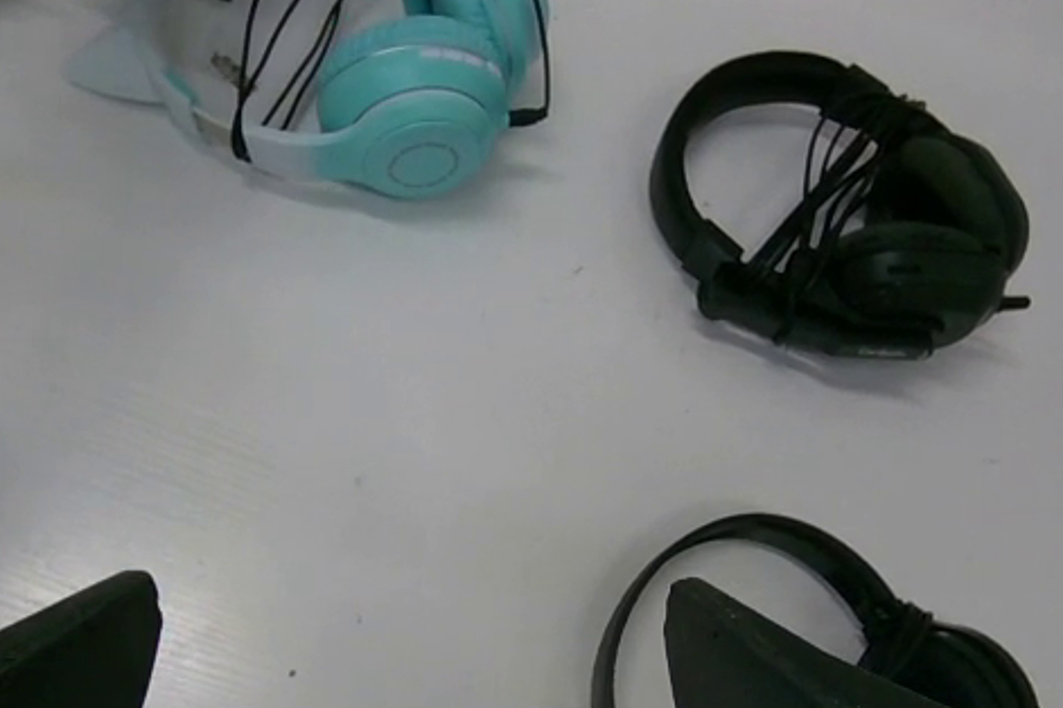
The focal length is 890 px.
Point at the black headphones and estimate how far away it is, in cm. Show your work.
Location: (897, 287)
Edges: (657, 151), (1012, 270)
Size in pixels = sqrt((1012 - 657)^2 + (270 - 151)^2) = 374 px
Real size ≈ 17.7 cm
Depth = focal length * real size / size in pixels = 890 * 17.7 / 374 = 42.1 cm
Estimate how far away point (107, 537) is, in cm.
37.2
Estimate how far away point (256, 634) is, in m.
0.370
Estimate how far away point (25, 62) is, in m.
0.439
